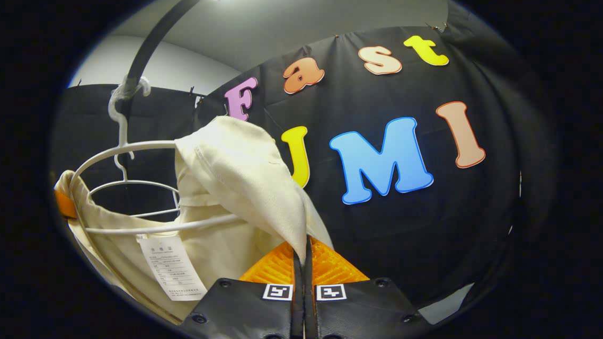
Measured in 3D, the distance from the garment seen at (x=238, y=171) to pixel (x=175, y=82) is 224cm.
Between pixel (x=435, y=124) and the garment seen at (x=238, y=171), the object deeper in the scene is pixel (x=435, y=124).
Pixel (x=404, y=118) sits 52cm from the camera.
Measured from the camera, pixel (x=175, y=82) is 133cm away.
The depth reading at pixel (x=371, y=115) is 58cm.
